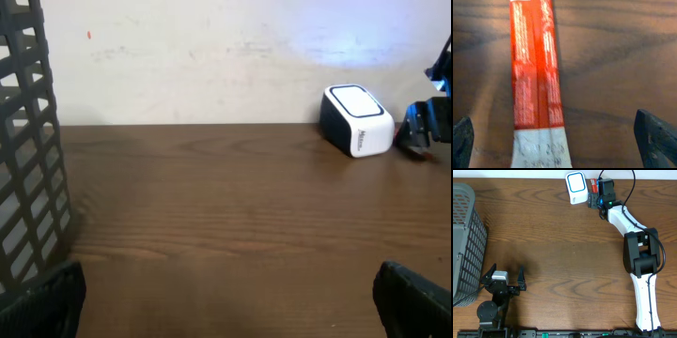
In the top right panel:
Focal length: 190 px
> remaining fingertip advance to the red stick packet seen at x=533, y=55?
Roughly 0.039m ahead of the tips.
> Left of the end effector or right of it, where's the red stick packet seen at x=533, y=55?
Left!
